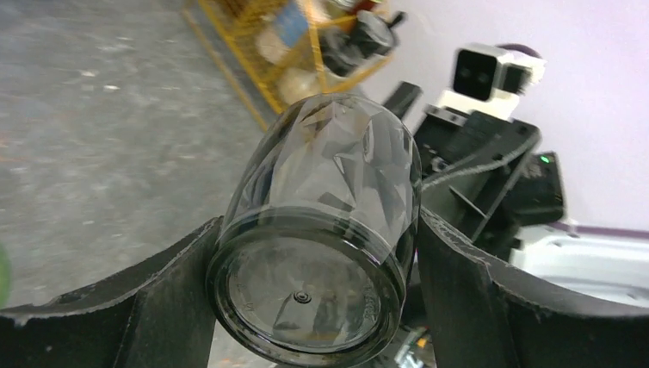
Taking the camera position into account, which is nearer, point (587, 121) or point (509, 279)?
point (509, 279)

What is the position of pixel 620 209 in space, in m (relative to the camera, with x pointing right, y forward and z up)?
(0.513, 0.632, -0.045)

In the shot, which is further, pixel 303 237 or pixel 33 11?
pixel 33 11

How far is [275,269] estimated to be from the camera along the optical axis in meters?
0.111

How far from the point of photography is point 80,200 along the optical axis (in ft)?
1.113

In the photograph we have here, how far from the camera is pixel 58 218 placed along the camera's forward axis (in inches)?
12.64

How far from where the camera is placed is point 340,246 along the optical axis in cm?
10.2

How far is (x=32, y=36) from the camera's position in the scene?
1.206 ft

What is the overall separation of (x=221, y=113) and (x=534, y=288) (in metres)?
0.469

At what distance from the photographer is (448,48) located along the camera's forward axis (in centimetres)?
71.1

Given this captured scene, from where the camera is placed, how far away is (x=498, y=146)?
26.7 cm

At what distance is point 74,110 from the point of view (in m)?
0.366

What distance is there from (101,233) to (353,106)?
297 mm

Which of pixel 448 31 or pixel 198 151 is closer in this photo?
pixel 198 151

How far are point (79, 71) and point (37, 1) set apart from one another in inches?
3.36

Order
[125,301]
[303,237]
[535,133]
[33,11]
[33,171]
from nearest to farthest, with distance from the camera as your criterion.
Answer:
[125,301], [303,237], [535,133], [33,171], [33,11]

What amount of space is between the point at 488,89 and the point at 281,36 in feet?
1.005

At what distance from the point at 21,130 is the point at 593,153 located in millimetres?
792

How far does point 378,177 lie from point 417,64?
697 mm

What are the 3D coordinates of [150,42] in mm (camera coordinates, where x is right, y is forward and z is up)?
(-218, 461, 177)

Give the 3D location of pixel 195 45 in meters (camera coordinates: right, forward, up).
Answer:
(-0.178, 0.511, 0.192)

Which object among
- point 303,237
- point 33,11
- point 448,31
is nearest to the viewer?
point 303,237

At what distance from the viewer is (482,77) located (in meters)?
0.317
